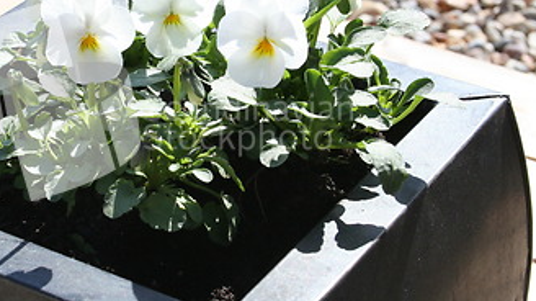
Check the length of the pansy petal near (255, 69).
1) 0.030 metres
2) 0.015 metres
1
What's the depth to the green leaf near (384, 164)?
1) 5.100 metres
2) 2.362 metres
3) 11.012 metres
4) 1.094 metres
4
